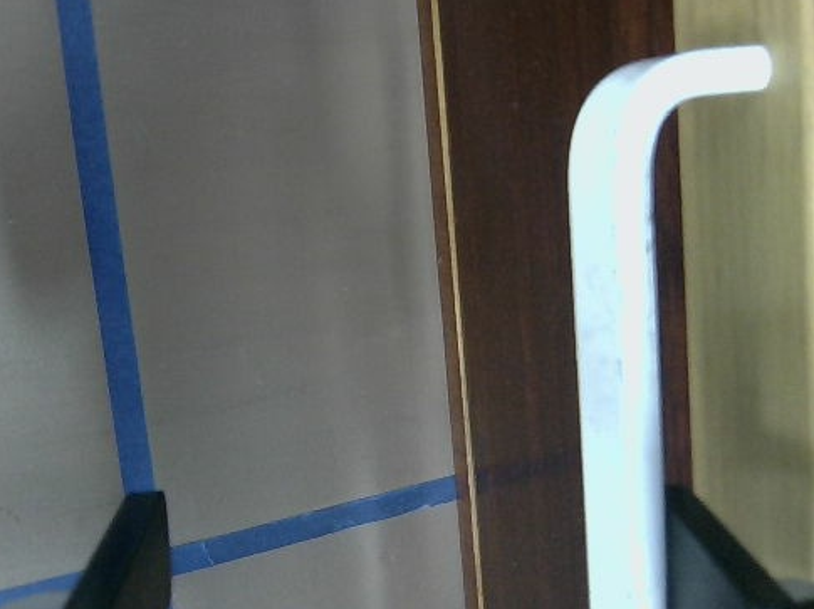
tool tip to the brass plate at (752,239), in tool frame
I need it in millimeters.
65 millimeters to the right; 56 millimeters up; 8 millimeters back
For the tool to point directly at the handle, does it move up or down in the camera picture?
up
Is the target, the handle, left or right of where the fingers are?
right
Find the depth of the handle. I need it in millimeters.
135 millimeters
